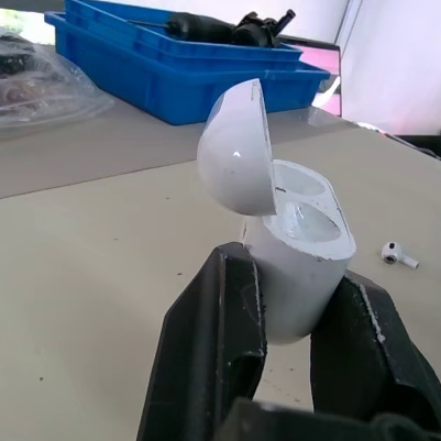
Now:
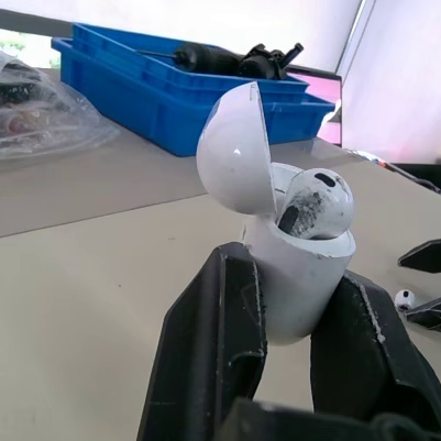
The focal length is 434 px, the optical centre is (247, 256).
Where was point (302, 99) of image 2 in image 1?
[297, 67]
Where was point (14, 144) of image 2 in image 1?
[12, 113]
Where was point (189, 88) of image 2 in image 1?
[181, 56]
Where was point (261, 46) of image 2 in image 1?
[253, 14]
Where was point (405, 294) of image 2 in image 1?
[392, 245]
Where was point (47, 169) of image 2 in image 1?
[45, 138]
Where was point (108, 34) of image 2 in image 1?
[100, 6]
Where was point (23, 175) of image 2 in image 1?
[22, 143]
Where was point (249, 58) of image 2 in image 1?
[241, 27]
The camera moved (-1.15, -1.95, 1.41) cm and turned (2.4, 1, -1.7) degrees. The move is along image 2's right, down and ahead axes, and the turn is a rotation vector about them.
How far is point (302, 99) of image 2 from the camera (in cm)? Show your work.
Same point in image 1: (297, 67)
Lens distortion: small
Without the rotation = (297, 67) rotated by (-2.4, -1, 1.7) degrees = (294, 90)
Disparity in y = 90 − 99 = -9 px, too small to triangulate
Depth ≈ 65.4 cm
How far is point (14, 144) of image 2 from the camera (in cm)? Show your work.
Same point in image 1: (12, 113)
Lens distortion: small
Without the rotation = (12, 113) rotated by (-2.4, -1, 1.7) degrees = (9, 125)
Disparity in y = 125 − 144 = -19 px
Pixels from centre = 125 − 256 = -131 px
Depth = (focal length × move down − pixels from centre × move ahead) ÷ disparity = (434 × (-1.95) − (-131) × 1.41) ÷ (-19) = (-846.3 − (-184.71)) ÷ (-19) = -661.59 ÷ (-19) = 34.8 cm
